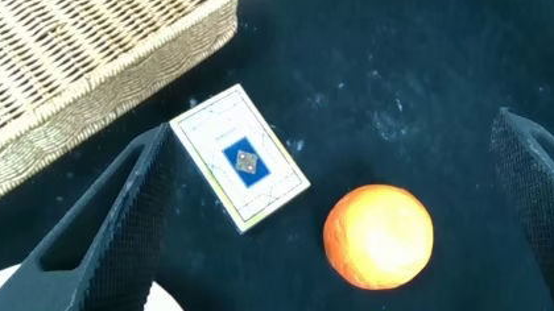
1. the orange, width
7.0 cm.
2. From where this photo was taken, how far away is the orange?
26.2 cm.
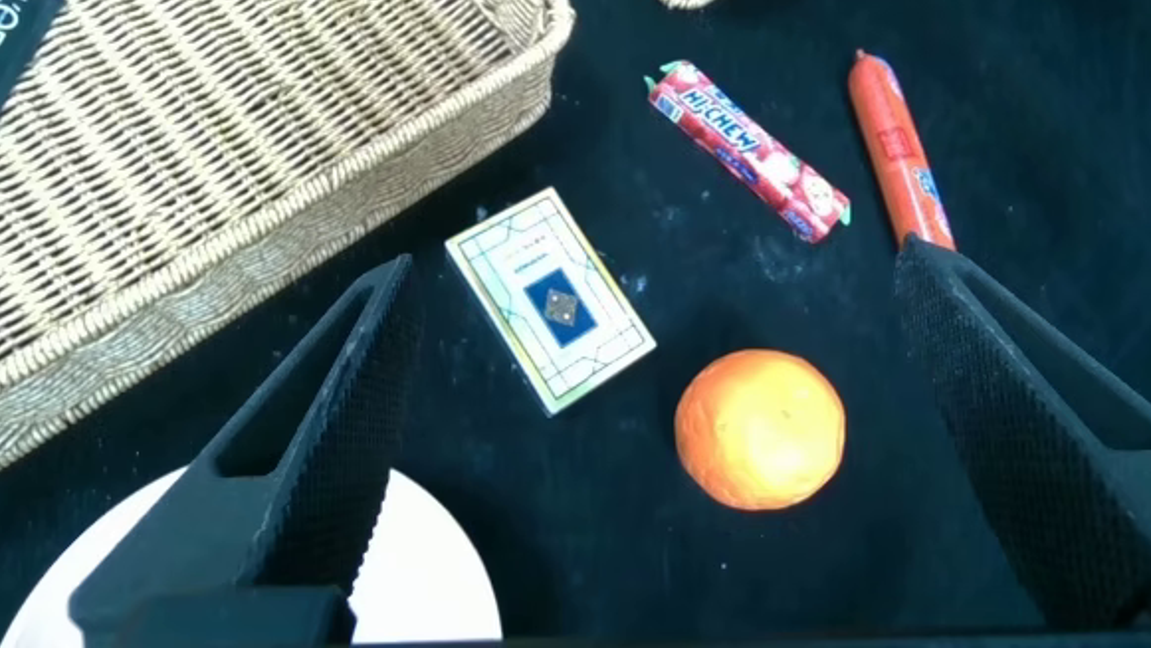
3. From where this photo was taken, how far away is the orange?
25.5 cm.
